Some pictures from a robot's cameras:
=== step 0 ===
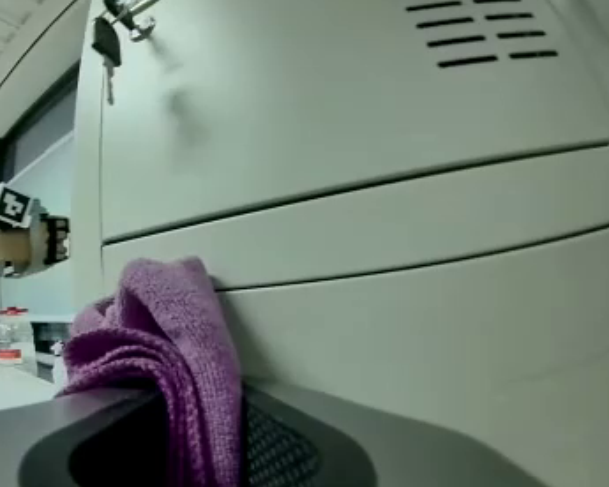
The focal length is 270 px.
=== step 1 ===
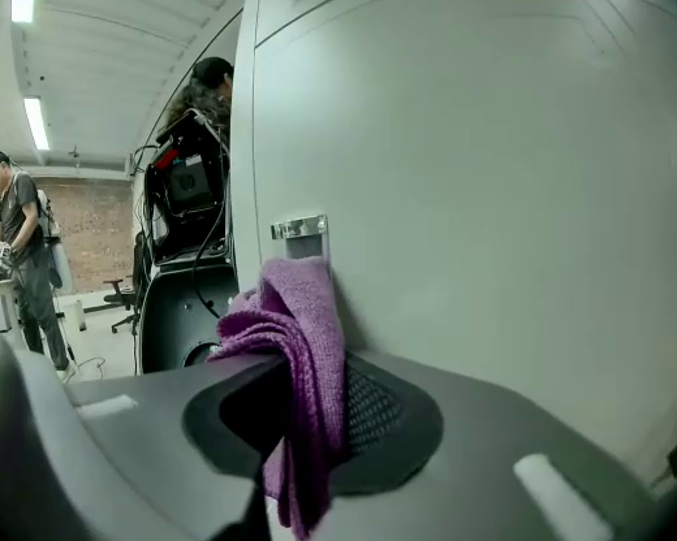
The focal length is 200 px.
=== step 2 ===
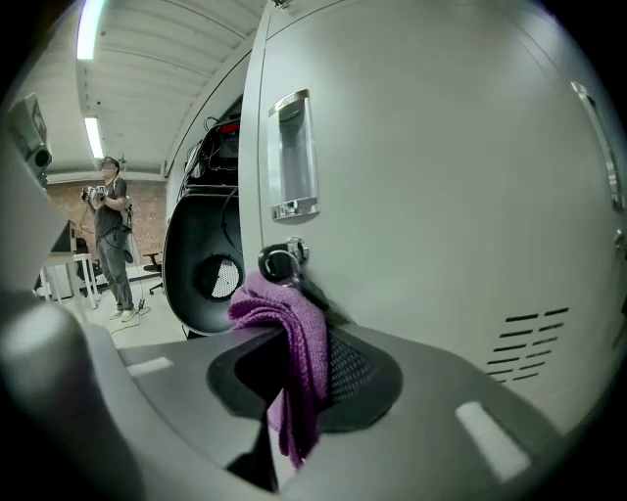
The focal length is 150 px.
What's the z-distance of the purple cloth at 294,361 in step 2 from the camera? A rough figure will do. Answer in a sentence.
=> The distance from the camera to the purple cloth at 294,361 in step 2 is 8 centimetres.
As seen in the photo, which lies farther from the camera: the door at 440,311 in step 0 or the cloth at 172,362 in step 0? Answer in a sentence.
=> For the door at 440,311 in step 0 versus the cloth at 172,362 in step 0, the deeper object is the door.
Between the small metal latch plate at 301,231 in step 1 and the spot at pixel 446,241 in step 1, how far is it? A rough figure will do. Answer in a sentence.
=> distance from the spot at pixel 446,241 in step 1 to the small metal latch plate at 301,231 in step 1 is roughly 8 centimetres
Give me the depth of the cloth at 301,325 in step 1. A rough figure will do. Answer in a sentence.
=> The depth of the cloth at 301,325 in step 1 is 9 centimetres.
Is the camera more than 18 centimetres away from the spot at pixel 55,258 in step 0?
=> Yes.
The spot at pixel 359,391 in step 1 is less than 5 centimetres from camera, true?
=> No.
